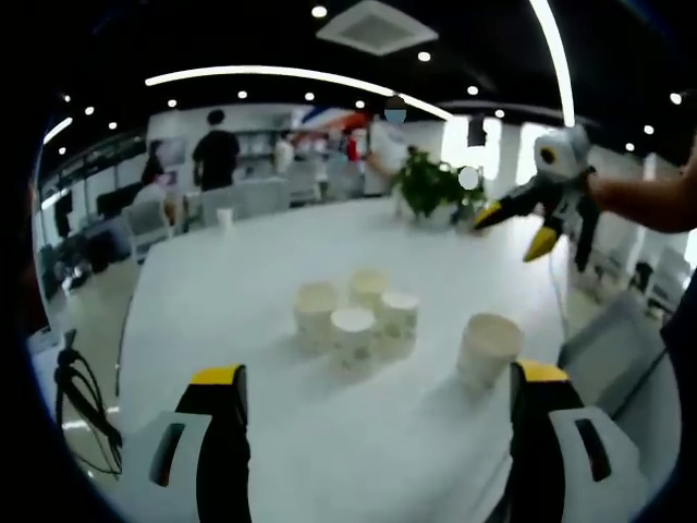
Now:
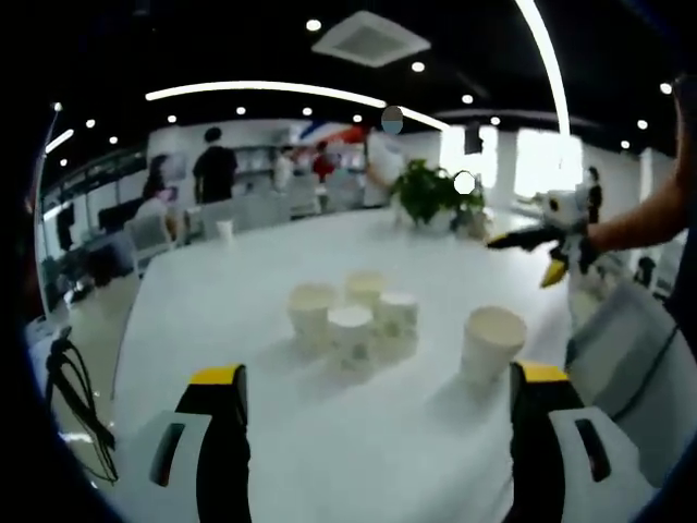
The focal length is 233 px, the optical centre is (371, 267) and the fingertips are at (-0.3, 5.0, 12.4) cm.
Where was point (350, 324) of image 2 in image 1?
[353, 329]
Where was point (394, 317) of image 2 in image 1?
[395, 320]
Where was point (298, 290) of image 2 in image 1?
[303, 291]
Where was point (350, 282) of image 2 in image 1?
[352, 282]
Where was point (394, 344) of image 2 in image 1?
[395, 344]
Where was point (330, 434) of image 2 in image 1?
[331, 431]
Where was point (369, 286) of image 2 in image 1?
[372, 287]
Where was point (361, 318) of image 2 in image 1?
[363, 322]
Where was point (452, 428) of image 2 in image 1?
[447, 428]
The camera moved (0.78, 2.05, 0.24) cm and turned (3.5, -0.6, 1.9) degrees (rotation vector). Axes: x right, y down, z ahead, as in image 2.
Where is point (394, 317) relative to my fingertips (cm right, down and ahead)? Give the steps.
In image 1: (395, 320)
Lens distortion: small
Corrected for the turn = (395, 320) rotated by (-3.5, 0.6, -1.9) degrees = (400, 334)
Disparity in y = 334 - 317 = 17 px
Pixels from centre = 334 - 267 = 67 px
Depth = (focal length * move down - pixels from centre * move ahead) / disparity = (233 * 2.05 - 67 * 0.24) / 17 = (477.65 - 16.08) / 17 = 461.57 / 17 = 27.2 cm
Right of the camera = (x - centre x) * depth / focal length = (394 - 371) * 27.2 / 233 = 2.7 cm
Down from the camera = (y - centre y) * depth / focal length = (317 - 267) * 27.2 / 233 = 5.8 cm
From the fingertips = (right, down, depth) - fingertips = (2.7, 5.8, 27.2) - (-0.3, 5.0, 12.4) = (3.0, 0.8, 14.8) cm
Would the fingertips close on that exact spot? no
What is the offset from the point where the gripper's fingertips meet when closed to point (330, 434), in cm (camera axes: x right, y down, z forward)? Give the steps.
In image 1: (331, 431)
Lens distortion: too large to triangulate
Estimated depth ≈ 19.0 cm
Right of the camera ≈ -4.2 cm
Down from the camera ≈ 16.9 cm
From the fingertips = (right, down, depth) - fingertips = (-4.2, 16.9, 19.0) - (-0.3, 5.0, 12.4) = (-3.9, 11.9, 6.6) cm
Would the fingertips close on that exact spot? no
